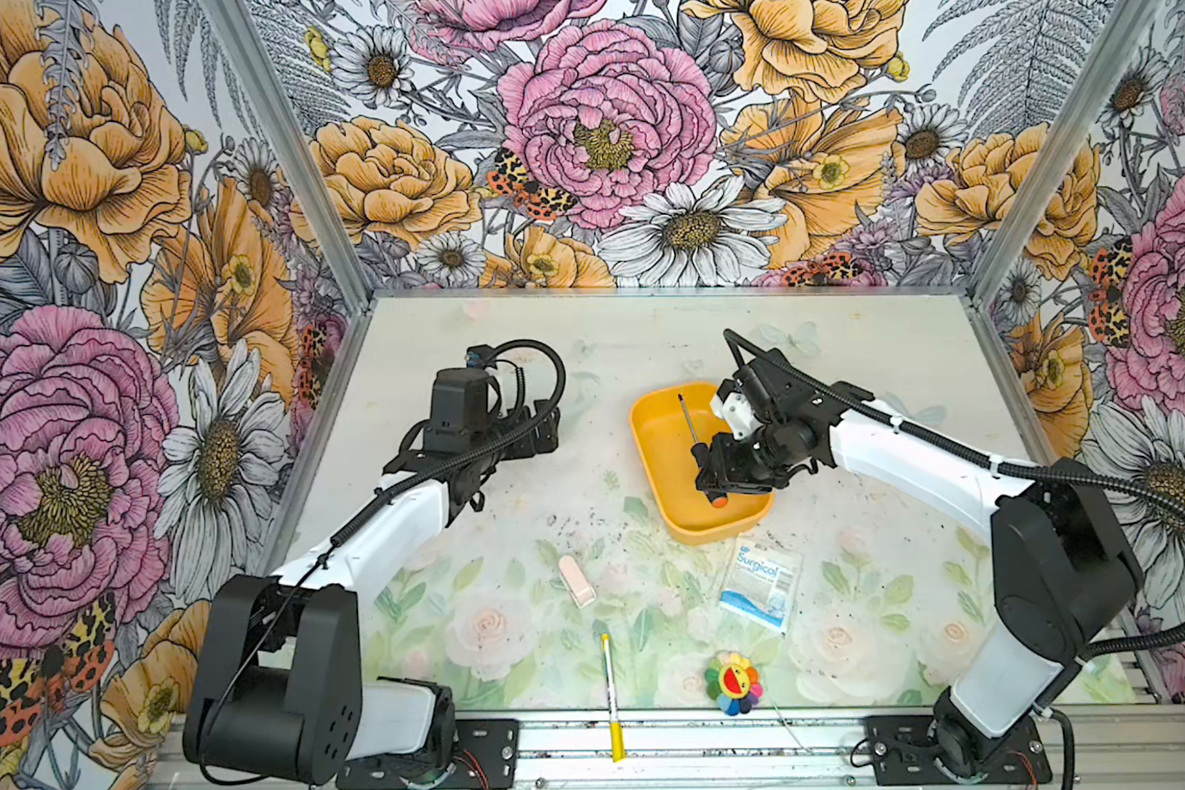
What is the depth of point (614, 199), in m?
1.119
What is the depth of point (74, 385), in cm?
64.7
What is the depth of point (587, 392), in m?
1.096
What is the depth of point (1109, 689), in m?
0.800
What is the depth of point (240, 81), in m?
0.910
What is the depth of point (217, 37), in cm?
86.2
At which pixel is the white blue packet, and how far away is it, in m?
(761, 584), 0.878 m
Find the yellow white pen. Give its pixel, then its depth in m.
(617, 735), 0.766 m
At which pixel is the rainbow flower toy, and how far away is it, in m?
(731, 679), 0.793 m
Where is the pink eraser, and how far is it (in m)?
(576, 583), 0.857 m
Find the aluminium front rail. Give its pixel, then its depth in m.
(806, 783), 0.740 m
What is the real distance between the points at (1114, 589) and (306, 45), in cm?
111.2
